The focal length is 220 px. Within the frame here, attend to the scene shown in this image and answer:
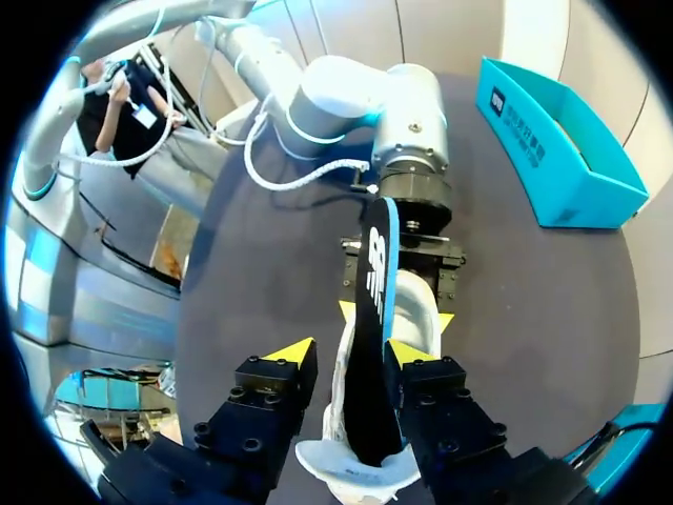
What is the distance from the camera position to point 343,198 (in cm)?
33.7

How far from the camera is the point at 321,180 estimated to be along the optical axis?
0.36 meters

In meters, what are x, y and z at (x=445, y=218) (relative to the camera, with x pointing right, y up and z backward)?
(0.080, 0.034, -0.174)

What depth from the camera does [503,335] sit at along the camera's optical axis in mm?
220

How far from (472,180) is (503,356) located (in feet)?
0.89

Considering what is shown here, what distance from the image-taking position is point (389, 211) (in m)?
0.13

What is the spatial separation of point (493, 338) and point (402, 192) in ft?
0.70

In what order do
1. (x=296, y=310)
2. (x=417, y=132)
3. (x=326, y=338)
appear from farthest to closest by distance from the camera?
(x=296, y=310), (x=326, y=338), (x=417, y=132)

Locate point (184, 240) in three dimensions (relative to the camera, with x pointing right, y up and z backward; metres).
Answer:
(-1.406, 0.156, -1.481)

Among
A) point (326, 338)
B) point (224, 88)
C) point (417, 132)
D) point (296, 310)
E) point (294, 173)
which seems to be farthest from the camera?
point (224, 88)

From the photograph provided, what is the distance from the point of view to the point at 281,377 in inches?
2.95

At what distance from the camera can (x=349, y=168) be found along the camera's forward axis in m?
0.36

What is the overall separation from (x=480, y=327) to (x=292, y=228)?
0.985ft

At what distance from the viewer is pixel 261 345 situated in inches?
10.78

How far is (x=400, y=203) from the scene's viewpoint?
16.4cm

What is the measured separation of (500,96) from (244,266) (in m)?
0.57

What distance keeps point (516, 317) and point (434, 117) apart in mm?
275

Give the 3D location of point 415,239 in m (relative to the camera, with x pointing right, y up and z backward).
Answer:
(0.066, 0.020, -0.220)

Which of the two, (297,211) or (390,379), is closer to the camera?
(390,379)

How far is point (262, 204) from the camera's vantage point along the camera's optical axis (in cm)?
36.8

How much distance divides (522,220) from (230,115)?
2355mm

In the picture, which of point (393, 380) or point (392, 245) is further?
point (392, 245)

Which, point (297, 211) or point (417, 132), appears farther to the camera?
point (297, 211)
